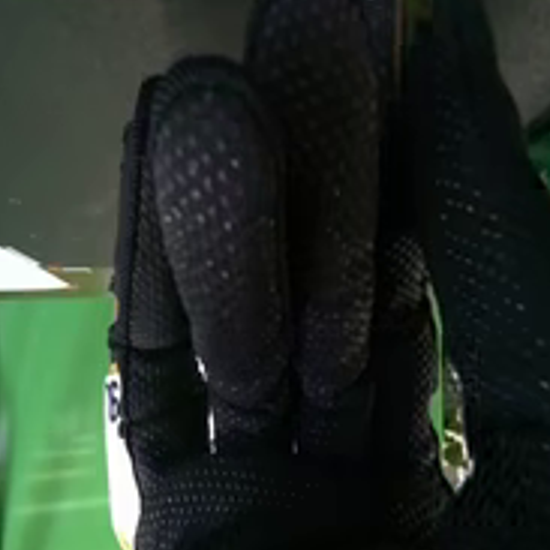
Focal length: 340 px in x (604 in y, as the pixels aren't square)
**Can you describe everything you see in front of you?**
Dark fingers covered in a dotted, mesh-like material fill most of the view, with a white item partly visible behind them at the lower left. Behind them is a dark grey area at the top and a green surface below it on the left. Another dark, dotted shape runs down the right side, with a small pale, patterned patch visible beside it.

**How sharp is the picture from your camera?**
Soft and somewhat blurry

**does the camera sit more than 600 millimetres from the surface at [31, 425]
Write 1 for yes and 0 for no.**
1

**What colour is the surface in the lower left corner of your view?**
Bright green

**What's the range from the camera to the spot seen at [64, 446]?**
1090 millimetres from the camera.

